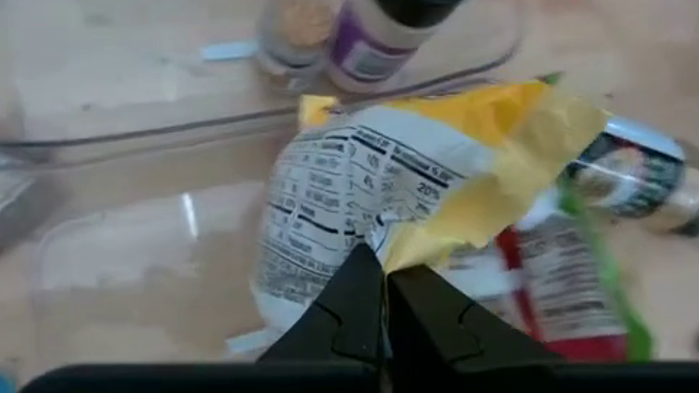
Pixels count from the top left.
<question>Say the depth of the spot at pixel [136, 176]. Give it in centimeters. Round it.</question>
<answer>about 26 cm</answer>
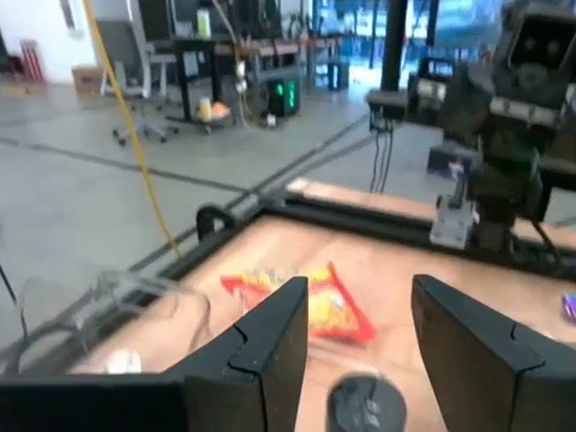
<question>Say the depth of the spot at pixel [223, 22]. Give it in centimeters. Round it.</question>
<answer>about 409 cm</answer>
